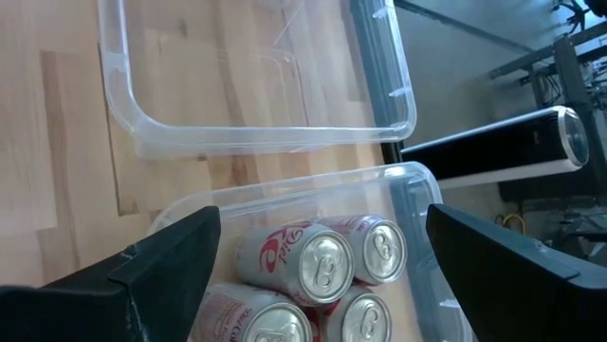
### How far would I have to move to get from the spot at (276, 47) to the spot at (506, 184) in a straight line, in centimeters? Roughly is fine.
roughly 262 cm

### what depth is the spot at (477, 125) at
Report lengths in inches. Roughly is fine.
92 in, roughly.

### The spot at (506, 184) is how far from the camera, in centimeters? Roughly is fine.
The depth is 242 cm.

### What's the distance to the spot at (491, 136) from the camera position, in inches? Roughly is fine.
It's about 34 in away.

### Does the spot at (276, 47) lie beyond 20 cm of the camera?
yes

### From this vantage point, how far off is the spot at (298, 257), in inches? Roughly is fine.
Depth: 9 in.

